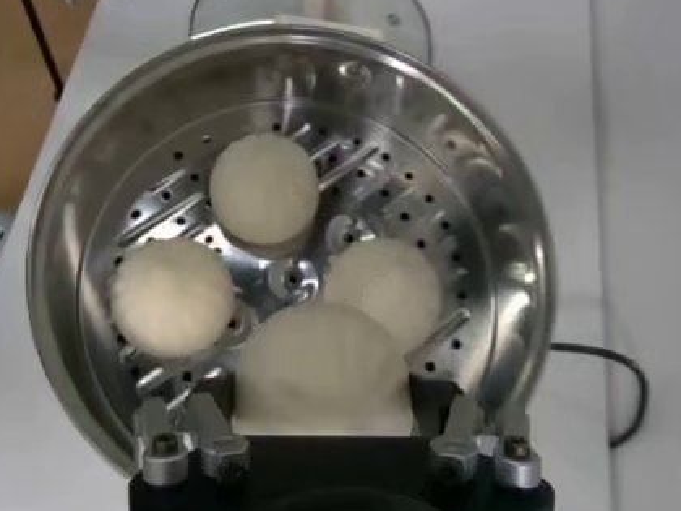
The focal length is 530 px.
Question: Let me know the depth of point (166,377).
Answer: 32.8 cm

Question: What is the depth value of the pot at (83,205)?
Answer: 32.0 cm

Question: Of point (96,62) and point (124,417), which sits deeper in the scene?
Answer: point (96,62)

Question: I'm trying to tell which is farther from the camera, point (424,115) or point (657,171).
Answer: point (657,171)

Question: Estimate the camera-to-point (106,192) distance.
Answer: 34.3 cm

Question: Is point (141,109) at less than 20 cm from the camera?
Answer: no

